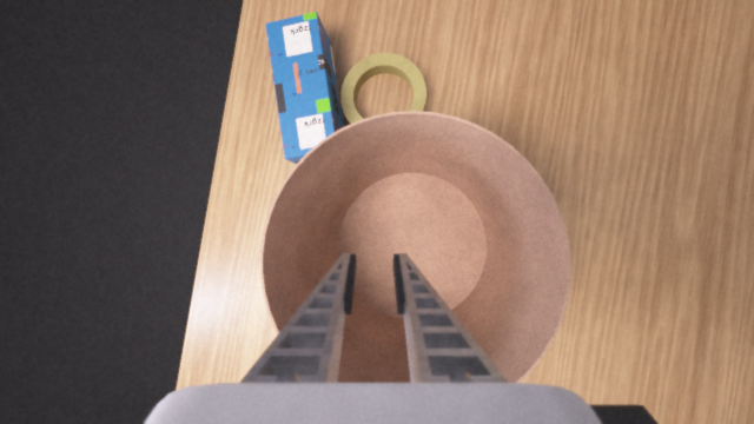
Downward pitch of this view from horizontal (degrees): 83 deg
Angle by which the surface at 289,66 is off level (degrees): 0 deg
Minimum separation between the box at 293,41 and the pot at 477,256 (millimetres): 30 millimetres
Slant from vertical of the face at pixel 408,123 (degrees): 1 deg
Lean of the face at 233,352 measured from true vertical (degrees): 90 deg
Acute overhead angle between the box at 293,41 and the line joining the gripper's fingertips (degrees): 81 deg
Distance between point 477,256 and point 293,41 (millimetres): 340 millimetres
